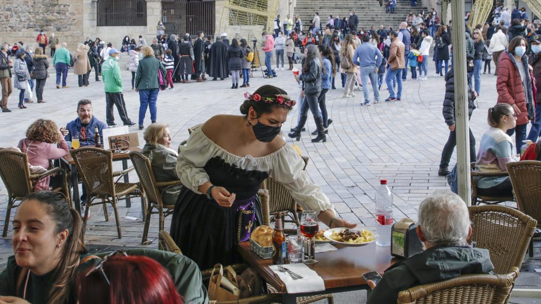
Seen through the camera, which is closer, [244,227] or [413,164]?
[244,227]

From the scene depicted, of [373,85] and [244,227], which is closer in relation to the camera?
[244,227]

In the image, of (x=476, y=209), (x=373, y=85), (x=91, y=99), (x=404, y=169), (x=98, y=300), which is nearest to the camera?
(x=98, y=300)

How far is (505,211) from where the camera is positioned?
321 centimetres

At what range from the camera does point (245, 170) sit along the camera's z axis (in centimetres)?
344

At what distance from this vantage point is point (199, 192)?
345 cm

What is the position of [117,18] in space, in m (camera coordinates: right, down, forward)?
(-7.89, -6.91, 32.47)

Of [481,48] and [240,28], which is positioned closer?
[481,48]

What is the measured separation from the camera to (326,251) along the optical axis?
3.26 meters

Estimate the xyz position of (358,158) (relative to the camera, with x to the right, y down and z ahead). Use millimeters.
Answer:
(1222, 94, 8739)

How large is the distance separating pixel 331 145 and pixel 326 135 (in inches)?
24.5

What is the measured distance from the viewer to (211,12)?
104 ft

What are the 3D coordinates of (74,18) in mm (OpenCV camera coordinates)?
(-10168, -6940, 32628)

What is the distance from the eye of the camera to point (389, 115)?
12.2 meters

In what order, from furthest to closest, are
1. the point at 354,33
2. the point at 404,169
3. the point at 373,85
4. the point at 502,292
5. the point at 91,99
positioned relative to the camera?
the point at 354,33
the point at 91,99
the point at 373,85
the point at 404,169
the point at 502,292

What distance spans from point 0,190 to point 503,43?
47.1 feet

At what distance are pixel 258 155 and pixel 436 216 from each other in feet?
4.10

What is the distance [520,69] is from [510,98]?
37 centimetres

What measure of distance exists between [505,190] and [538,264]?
0.66 m

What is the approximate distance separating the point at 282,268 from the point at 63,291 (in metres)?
1.02

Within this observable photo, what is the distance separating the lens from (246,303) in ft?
9.64

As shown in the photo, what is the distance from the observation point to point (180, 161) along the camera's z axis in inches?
141

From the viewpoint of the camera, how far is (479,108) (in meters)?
12.4
